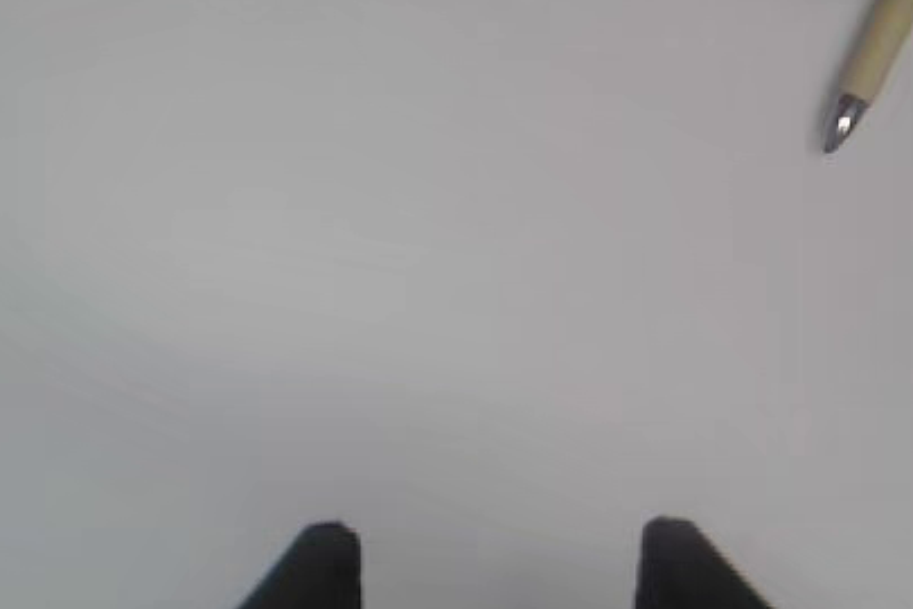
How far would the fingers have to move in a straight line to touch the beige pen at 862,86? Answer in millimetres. around 240 millimetres
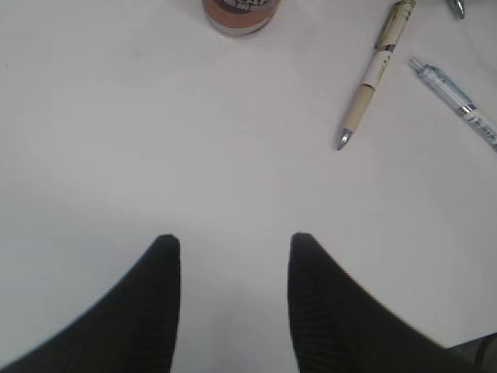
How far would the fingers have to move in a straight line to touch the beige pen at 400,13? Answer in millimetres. around 303 millimetres
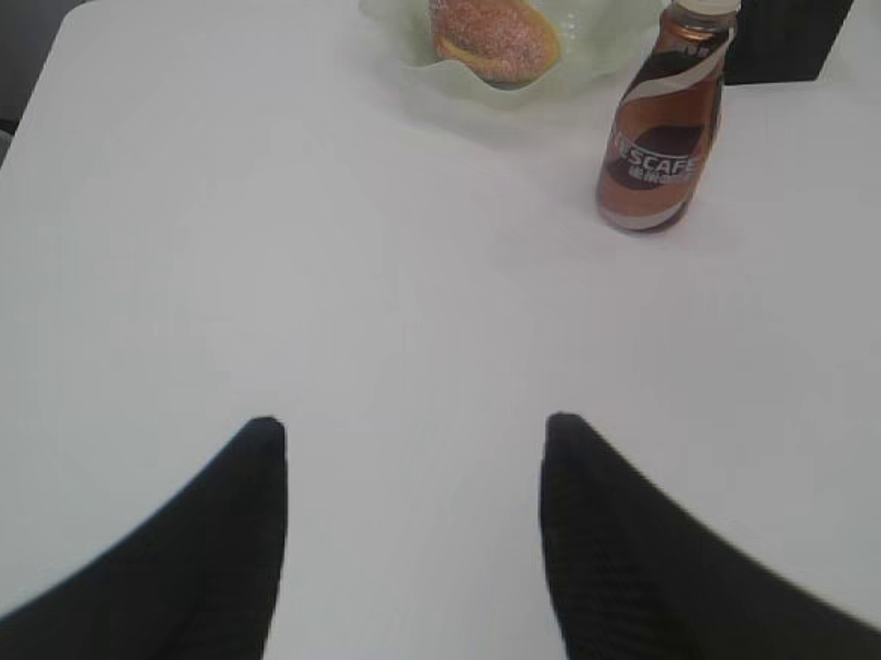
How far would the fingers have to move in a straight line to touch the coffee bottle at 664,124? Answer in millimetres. around 336 millimetres
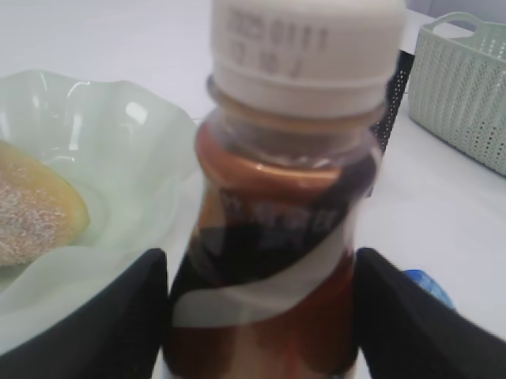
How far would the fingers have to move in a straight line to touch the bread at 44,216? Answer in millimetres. around 123 millimetres
